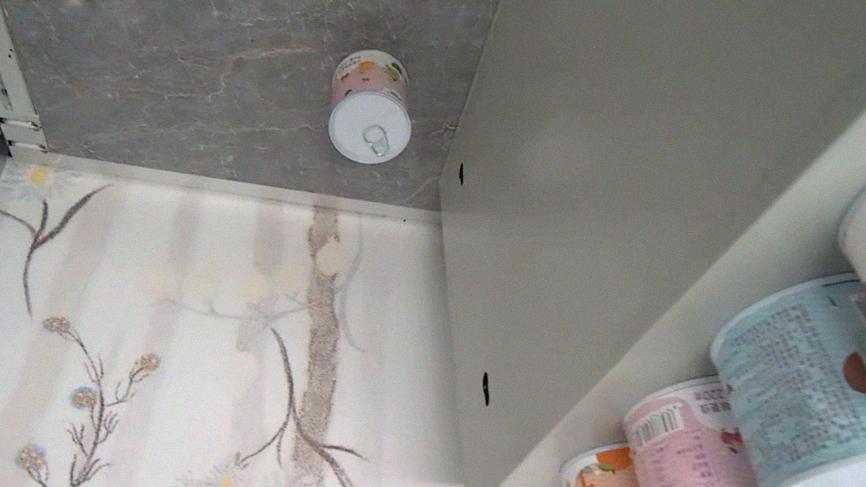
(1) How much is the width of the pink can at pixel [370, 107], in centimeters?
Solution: 6.8 cm
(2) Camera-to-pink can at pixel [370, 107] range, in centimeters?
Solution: 50.3 cm
